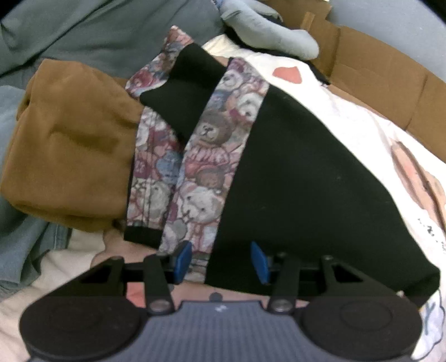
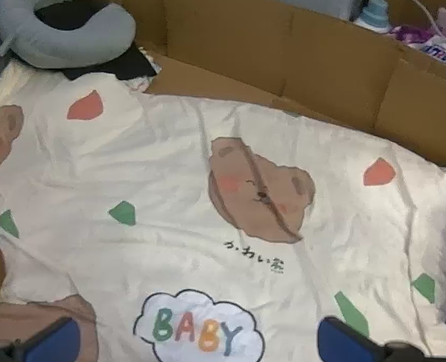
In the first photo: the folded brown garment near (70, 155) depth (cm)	15.8
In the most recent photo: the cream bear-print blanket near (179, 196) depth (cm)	63.8
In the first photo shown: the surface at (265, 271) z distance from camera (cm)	10.4
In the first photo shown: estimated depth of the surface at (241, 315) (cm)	5.8
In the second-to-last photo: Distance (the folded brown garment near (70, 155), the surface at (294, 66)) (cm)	50.9
